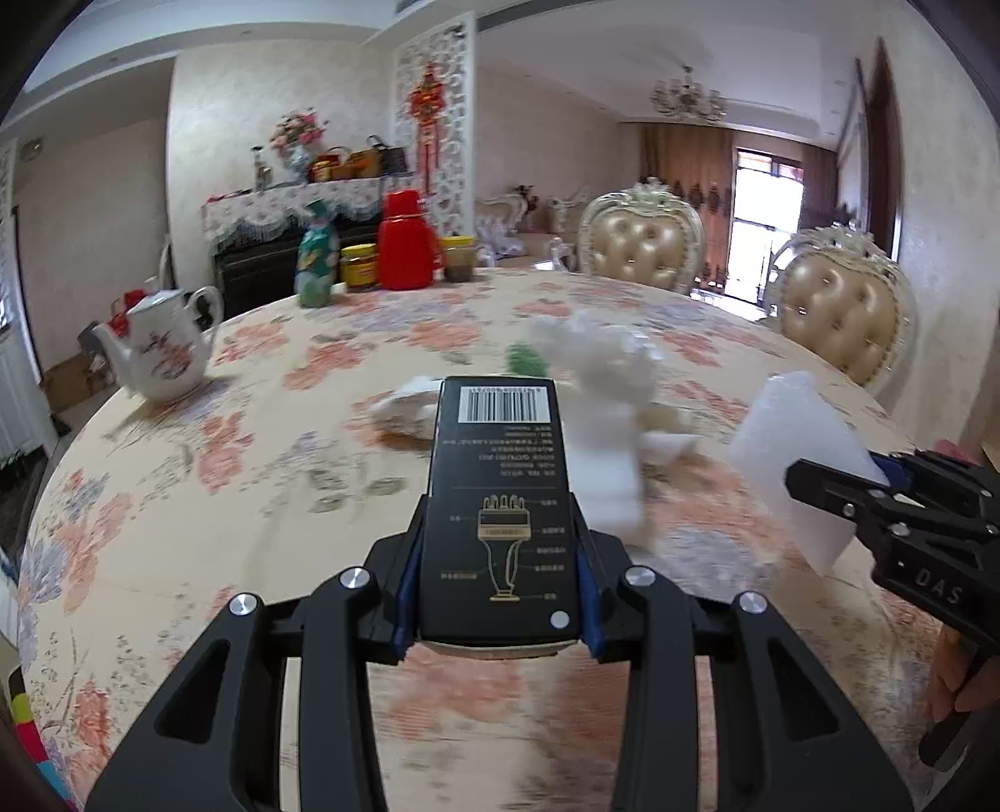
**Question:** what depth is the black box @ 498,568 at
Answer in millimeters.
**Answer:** 86

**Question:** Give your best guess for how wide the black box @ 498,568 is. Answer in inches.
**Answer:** 1.5

